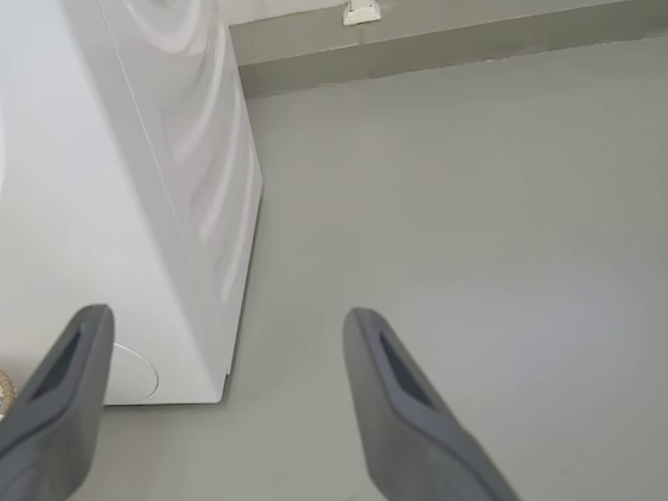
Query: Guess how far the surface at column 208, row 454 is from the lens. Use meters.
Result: roughly 0.557 m
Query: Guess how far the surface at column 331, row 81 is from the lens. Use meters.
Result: roughly 1.117 m
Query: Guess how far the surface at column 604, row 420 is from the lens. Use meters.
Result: roughly 0.549 m
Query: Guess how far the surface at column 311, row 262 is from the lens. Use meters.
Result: roughly 0.750 m
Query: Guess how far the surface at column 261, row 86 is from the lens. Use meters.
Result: roughly 1.118 m
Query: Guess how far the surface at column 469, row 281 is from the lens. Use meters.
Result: roughly 0.692 m
